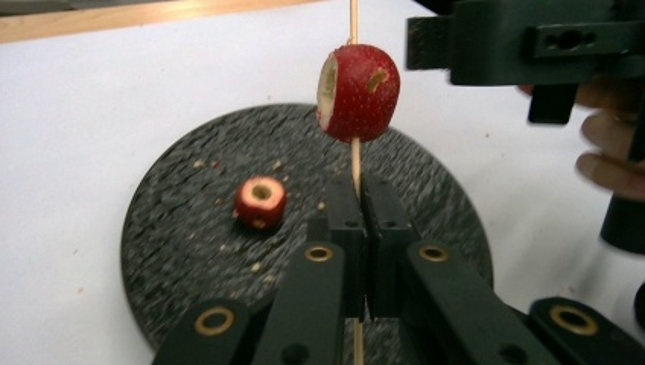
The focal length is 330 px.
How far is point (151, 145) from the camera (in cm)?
23.6
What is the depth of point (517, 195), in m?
0.269
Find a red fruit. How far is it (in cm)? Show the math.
Pixel: (359, 84)
Opposite edges: (345, 140), (369, 46)
Apparent size = √((369 − 345)² + (140 − 46)²) = 97 px
Physical size ≈ 2.6 cm
Depth = focal length × physical size ÷ apparent size = 330 × 2.6 ÷ 97 = 8.8 cm
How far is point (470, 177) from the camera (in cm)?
27.4
